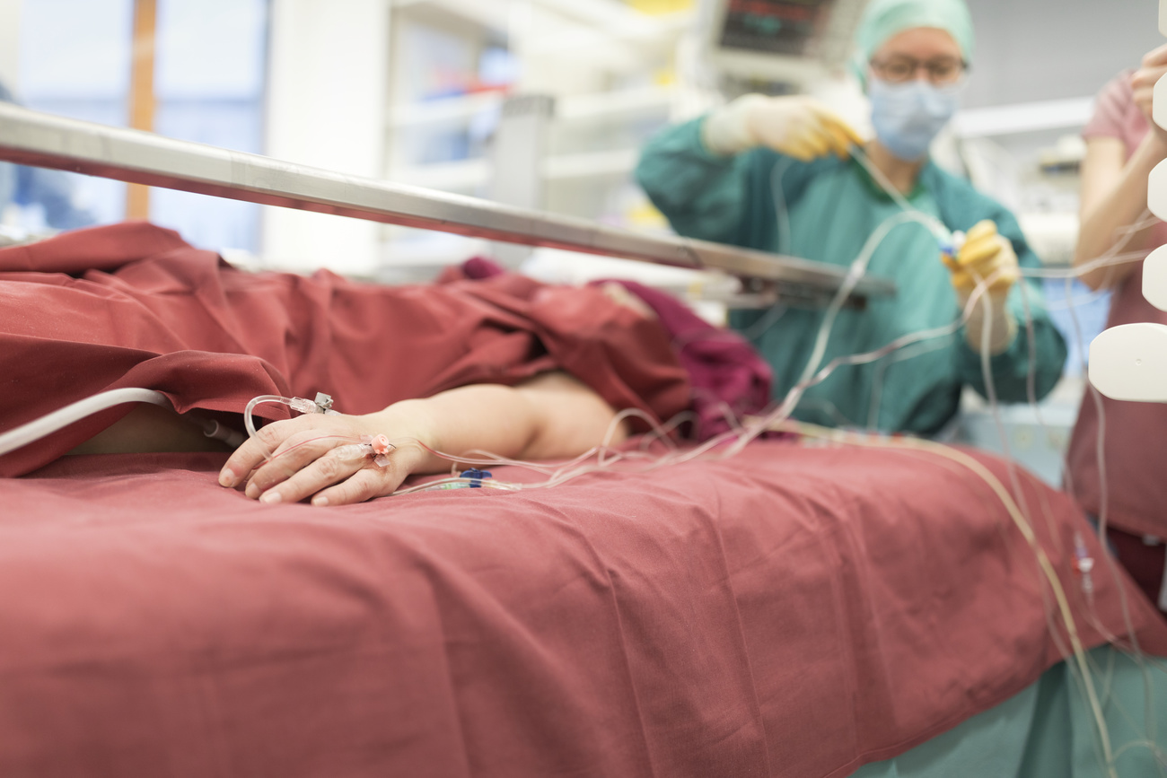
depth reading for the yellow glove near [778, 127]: 5.2 feet.
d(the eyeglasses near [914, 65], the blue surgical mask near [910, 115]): 0.3 feet.
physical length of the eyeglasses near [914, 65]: 0.5 feet.
